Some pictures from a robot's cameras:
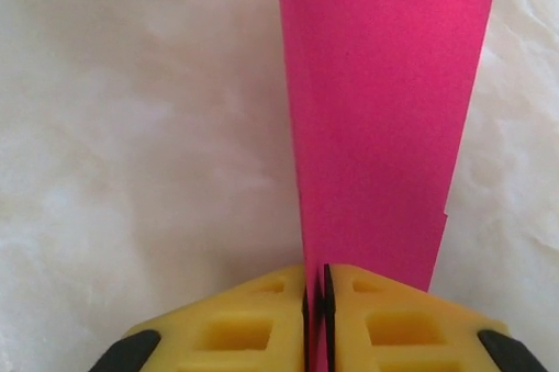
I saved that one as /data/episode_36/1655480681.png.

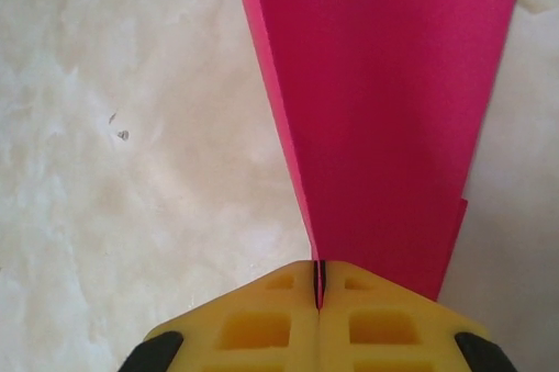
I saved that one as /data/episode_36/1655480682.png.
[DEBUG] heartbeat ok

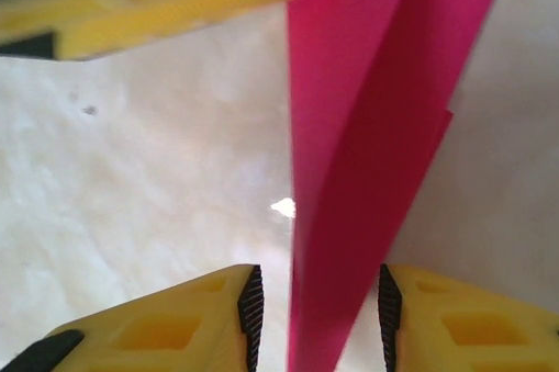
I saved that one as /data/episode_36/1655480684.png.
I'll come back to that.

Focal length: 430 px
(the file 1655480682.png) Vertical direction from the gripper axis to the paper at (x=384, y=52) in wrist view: up
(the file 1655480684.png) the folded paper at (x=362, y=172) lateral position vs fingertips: right by 0.4 inches
